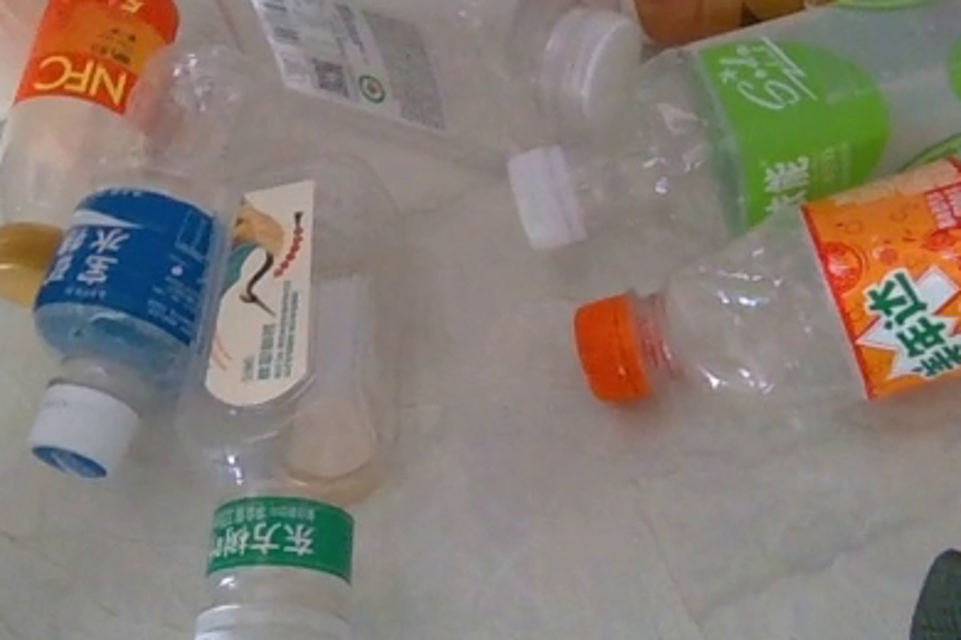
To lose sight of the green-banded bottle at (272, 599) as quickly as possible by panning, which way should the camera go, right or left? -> right
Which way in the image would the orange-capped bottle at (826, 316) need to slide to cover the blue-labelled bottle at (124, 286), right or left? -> left
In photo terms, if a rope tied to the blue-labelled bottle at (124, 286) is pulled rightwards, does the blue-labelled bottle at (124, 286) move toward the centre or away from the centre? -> toward the centre
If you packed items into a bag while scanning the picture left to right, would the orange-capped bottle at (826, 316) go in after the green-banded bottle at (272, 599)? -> yes
